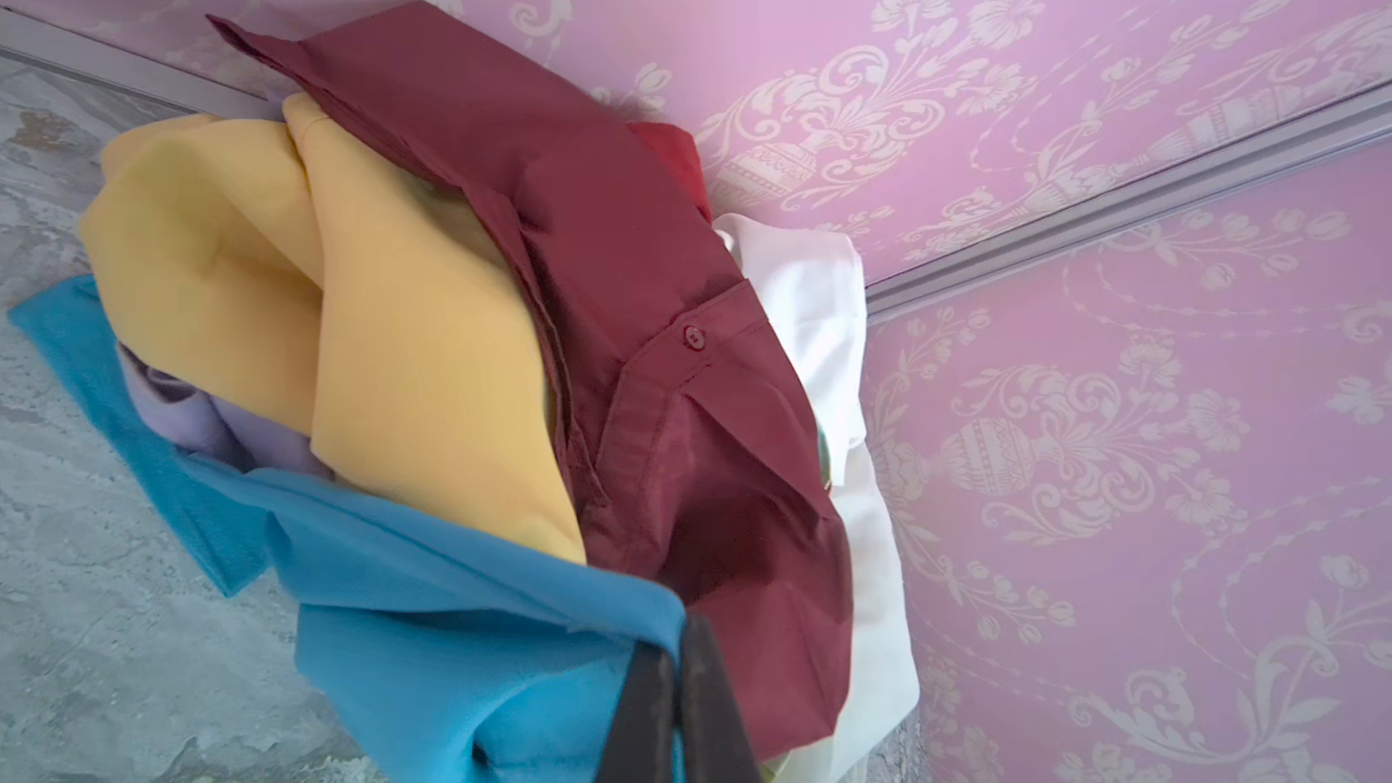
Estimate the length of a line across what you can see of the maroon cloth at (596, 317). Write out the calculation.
True span ≈ 35.8 cm
Opposite edges: (384, 13), (848, 679)
Apparent span = √((848 − 384)² + (679 − 13)²) = 812 px
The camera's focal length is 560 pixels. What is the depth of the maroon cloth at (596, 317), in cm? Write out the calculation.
Distance from the camera = focal length × true span ÷ apparent span = 560 × 35.8 ÷ 812 = 24.7 cm
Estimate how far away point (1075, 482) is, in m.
0.570
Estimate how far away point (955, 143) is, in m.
0.460
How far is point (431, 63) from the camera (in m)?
0.284
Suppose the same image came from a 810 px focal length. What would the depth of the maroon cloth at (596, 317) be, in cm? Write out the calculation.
Distance from the camera = focal length × true span ÷ apparent span = 810 × 35.8 ÷ 812 = 35.7 cm
